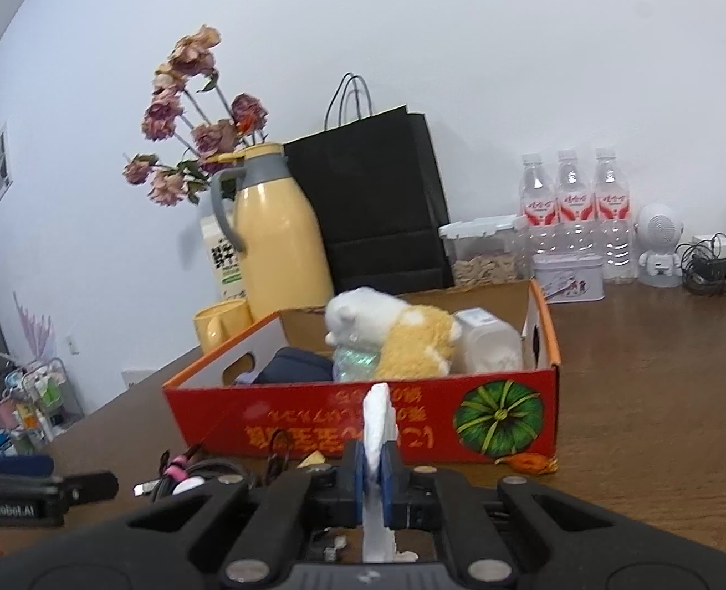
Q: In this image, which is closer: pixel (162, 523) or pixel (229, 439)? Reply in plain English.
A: Pixel (162, 523).
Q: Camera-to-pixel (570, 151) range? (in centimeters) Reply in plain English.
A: I'd say 59.4 cm.
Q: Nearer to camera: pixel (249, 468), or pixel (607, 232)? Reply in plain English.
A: I'd say pixel (249, 468).
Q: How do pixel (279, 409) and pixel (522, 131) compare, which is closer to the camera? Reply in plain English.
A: Closer: pixel (279, 409)
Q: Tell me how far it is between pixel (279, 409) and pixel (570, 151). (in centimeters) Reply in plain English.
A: Straight line: 59.9 cm.
